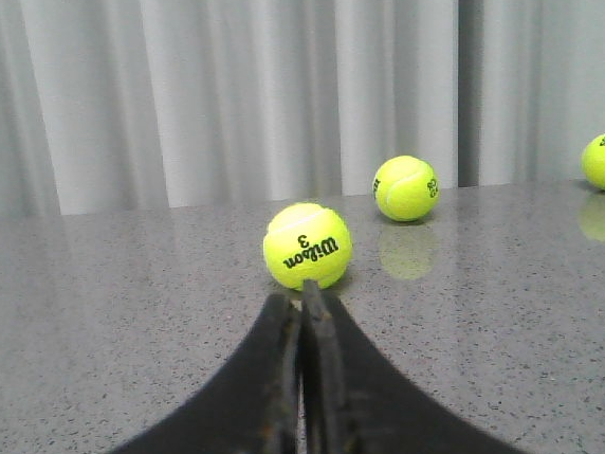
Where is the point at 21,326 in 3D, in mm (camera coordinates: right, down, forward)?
(-210, 74, 393)

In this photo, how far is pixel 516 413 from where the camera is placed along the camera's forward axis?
25.7 centimetres

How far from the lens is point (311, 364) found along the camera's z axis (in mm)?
104

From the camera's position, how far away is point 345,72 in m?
0.631

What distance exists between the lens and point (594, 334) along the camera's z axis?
31.6cm

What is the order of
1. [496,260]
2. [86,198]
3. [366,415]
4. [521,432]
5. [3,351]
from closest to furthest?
1. [366,415]
2. [521,432]
3. [3,351]
4. [496,260]
5. [86,198]

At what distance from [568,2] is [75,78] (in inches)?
24.01

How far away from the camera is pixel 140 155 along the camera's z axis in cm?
68.9

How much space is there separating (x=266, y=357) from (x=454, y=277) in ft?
1.125

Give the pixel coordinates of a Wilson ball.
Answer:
(307, 246)

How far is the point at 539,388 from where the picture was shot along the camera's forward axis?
0.893ft

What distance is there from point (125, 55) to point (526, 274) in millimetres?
529

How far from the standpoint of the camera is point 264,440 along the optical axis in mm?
64

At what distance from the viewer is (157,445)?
0.063 m

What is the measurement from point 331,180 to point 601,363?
0.443 m

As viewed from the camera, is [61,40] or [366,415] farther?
[61,40]

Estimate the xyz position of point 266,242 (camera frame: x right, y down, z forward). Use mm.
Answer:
(-28, 12, 393)

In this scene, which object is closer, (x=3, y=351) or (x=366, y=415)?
(x=366, y=415)
